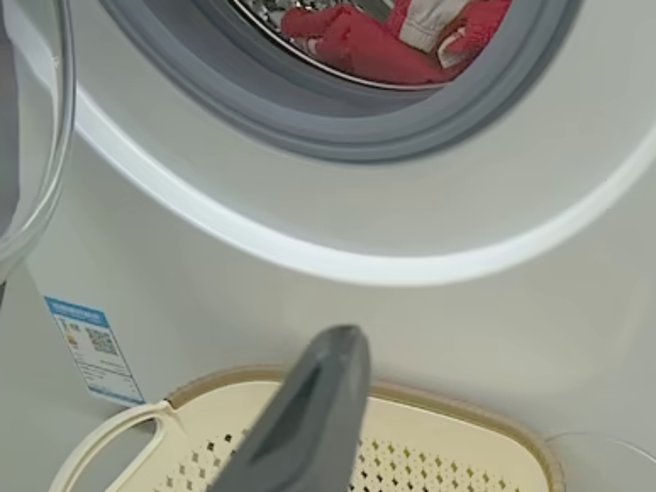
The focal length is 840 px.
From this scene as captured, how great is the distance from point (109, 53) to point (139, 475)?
255mm

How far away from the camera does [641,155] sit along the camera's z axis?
0.374 m

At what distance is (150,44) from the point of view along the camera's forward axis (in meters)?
0.511

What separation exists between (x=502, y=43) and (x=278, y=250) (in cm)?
20.9

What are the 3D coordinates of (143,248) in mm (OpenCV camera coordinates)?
(-119, 3, 590)

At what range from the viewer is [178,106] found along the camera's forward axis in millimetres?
530

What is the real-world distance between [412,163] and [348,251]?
3.24 inches

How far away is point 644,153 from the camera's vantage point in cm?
37.0

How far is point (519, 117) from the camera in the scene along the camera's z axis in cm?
41.1

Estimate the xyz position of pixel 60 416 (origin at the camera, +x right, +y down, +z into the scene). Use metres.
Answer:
(-0.224, 0.147, 0.766)

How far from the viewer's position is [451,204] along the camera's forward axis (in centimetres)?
46.0

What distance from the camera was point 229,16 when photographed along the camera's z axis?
0.544 m

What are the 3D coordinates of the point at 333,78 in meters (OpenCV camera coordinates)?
(0.005, -0.104, 0.538)

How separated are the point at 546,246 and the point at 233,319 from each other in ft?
0.803

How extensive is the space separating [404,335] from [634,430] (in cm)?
14.9

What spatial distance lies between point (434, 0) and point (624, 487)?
318 mm

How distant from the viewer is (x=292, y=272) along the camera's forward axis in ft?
1.740

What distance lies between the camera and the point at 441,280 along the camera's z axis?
1.549 feet
